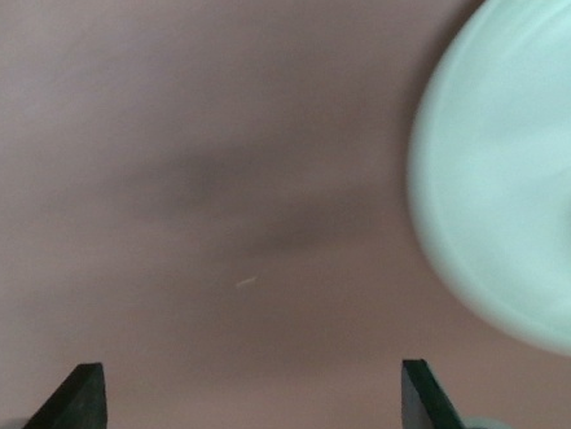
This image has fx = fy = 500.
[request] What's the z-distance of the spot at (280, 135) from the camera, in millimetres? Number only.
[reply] 282
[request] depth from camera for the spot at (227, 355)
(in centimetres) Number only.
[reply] 37.2
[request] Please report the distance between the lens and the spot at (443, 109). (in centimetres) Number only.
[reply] 24.5
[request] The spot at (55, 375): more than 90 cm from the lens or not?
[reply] No
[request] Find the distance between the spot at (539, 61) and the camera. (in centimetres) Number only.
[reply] 23.1
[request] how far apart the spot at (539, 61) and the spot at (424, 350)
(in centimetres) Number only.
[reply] 19.1
